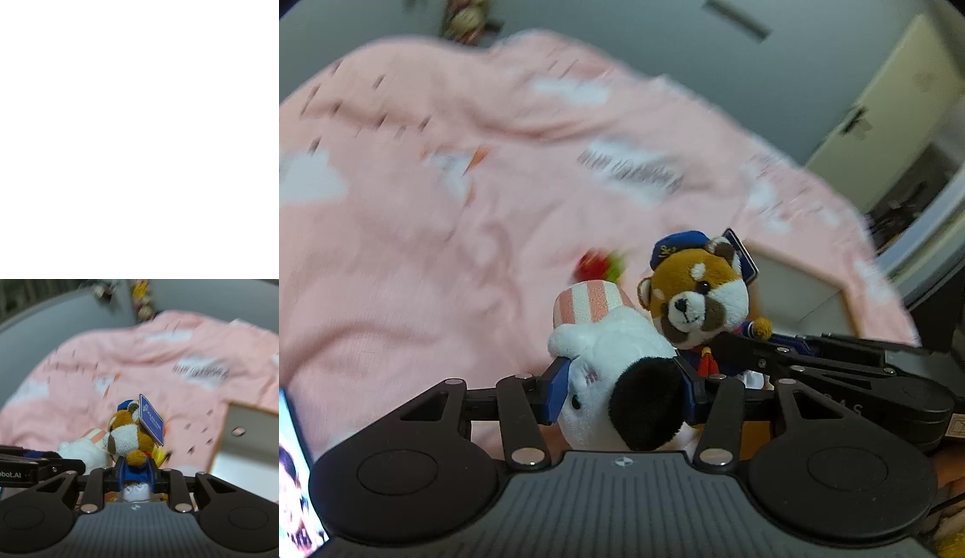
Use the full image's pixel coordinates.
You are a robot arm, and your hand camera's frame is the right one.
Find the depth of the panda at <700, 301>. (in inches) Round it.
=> 7 in
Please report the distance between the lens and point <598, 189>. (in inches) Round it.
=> 19 in
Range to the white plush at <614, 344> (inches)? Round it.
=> 6 in
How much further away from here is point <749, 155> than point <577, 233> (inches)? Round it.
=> 11 in
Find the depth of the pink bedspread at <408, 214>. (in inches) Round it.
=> 9 in
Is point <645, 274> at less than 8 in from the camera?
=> Nope
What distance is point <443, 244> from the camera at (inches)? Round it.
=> 10 in
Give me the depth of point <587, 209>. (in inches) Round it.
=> 17 in
